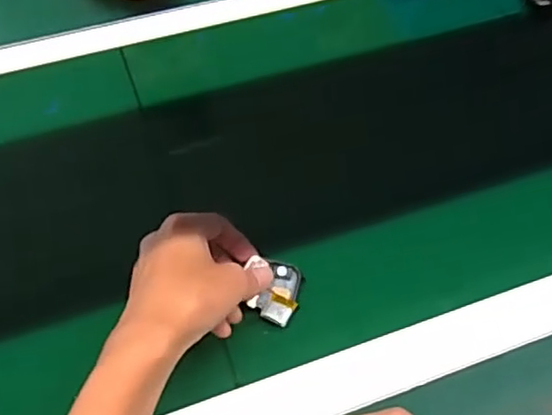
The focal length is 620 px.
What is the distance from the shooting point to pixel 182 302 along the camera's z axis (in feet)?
1.15

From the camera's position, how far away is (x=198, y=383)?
41.6 centimetres

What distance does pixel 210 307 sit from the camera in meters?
0.36

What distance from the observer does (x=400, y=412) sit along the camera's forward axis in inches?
11.74

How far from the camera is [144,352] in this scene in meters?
0.32

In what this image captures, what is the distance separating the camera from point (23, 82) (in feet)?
2.03
